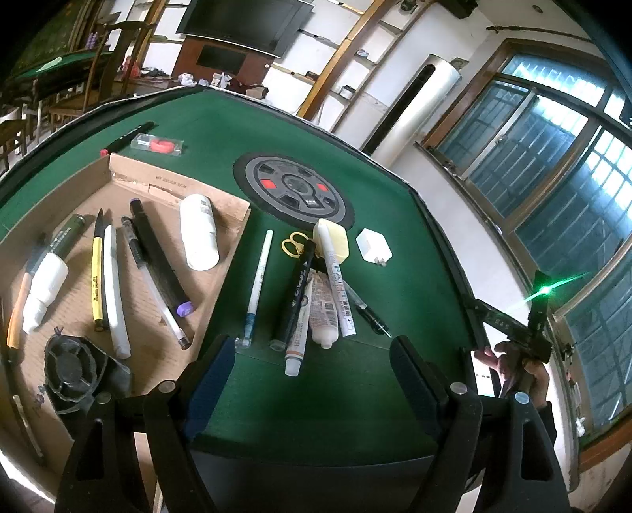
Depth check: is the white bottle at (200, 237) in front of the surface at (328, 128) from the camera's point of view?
Yes
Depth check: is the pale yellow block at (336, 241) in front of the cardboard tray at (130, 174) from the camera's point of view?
No
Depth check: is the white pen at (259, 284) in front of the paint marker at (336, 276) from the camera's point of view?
Yes
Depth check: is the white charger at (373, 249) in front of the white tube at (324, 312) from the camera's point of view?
No
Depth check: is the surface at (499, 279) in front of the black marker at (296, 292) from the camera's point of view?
No
